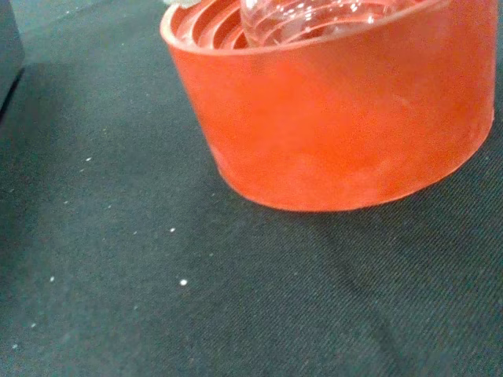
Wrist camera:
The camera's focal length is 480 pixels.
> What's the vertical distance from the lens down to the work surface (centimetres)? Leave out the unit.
9.2
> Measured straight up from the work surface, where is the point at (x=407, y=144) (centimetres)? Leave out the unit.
1.6
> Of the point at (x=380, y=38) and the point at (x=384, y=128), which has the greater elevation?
point at (x=380, y=38)
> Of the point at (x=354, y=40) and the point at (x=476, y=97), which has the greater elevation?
point at (x=354, y=40)
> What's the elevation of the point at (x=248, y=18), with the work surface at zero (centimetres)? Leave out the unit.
4.3
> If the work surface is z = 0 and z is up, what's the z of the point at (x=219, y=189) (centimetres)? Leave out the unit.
0.0
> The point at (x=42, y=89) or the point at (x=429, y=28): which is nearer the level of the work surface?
point at (x=42, y=89)
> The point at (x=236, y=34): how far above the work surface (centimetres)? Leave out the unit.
3.4
